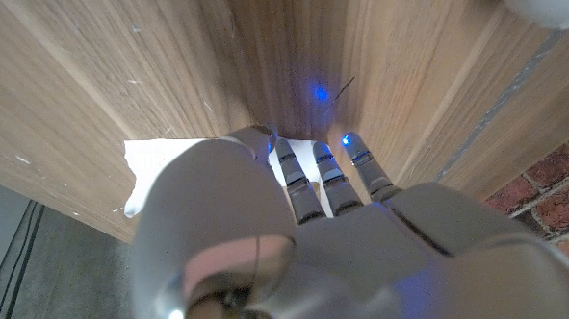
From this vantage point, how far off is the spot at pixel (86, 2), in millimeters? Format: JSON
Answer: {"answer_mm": 97}
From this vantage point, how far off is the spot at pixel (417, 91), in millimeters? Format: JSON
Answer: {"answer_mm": 206}
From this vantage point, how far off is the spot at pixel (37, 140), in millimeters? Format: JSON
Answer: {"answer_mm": 136}
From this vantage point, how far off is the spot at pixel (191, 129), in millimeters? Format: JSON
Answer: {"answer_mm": 165}
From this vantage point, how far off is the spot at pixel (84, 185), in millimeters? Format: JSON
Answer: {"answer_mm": 175}
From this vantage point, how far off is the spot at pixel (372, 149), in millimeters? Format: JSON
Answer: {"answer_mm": 257}
